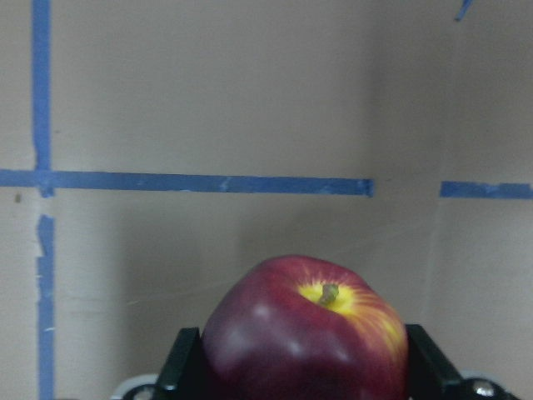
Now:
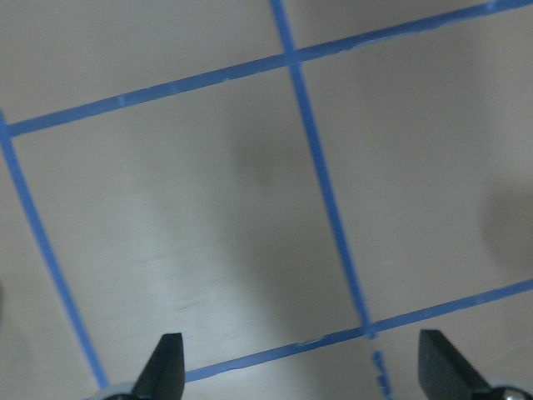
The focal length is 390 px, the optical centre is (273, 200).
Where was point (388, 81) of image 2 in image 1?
out of view
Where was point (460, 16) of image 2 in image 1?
out of view
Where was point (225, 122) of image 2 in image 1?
out of view
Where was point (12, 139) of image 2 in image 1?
out of view
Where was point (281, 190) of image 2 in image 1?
out of view
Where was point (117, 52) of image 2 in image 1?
out of view
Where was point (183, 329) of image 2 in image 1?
out of view
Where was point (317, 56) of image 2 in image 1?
out of view
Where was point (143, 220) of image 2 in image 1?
out of view
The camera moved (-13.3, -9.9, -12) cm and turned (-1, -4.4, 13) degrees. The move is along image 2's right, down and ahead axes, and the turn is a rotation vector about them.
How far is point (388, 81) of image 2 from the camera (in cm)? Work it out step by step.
Same point in image 1: out of view, so can't triangulate
Depth ≈ 31.9 cm
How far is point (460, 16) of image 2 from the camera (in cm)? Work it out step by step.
Same point in image 1: out of view, so can't triangulate
Depth ≈ 31.2 cm
